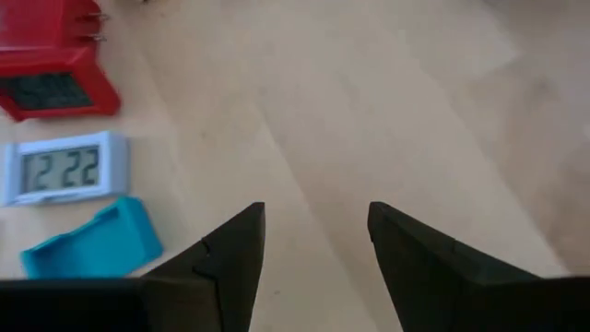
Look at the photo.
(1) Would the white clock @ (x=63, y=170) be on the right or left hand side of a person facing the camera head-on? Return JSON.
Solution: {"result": "right"}
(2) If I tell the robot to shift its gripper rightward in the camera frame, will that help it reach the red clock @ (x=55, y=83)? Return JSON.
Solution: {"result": "no"}
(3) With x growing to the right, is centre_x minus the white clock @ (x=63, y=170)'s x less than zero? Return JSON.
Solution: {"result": "no"}
